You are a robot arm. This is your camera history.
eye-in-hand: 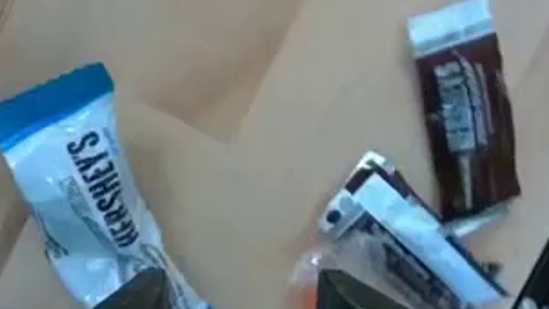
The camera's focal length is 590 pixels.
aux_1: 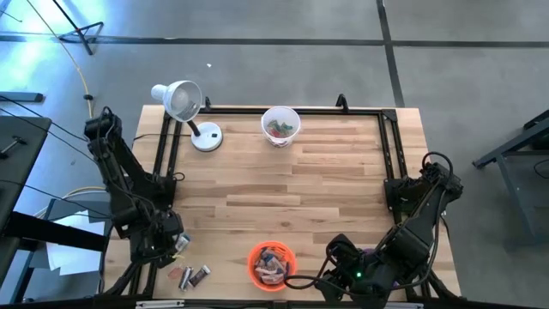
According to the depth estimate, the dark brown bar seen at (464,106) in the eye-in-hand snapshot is 19.3 cm from the camera.
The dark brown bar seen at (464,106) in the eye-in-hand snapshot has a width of 2.9 cm.
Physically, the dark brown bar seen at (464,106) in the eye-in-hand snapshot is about 7.5 cm in length.
